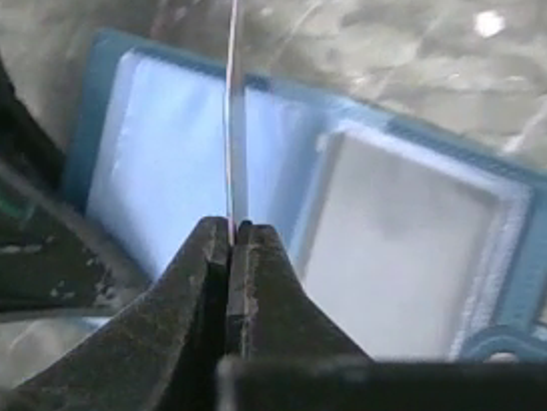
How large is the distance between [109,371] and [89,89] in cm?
22.0

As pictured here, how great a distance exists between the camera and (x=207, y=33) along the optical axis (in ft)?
0.972

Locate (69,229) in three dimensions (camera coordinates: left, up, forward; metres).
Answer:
(0.063, -0.007, 0.272)

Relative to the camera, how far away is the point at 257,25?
28.4cm

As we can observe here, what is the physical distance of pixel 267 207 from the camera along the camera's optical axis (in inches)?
11.01

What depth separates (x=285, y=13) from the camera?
27.8cm

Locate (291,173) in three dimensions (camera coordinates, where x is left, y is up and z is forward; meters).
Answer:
(-0.006, 0.011, 0.276)

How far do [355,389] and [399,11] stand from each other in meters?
0.232

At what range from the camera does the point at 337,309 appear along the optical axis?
0.281 m

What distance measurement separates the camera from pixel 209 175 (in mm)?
275

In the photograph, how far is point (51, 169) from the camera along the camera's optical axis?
29.5 centimetres

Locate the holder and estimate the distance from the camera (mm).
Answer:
(351, 207), 274 mm

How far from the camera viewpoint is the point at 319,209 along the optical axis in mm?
279

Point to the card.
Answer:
(233, 87)
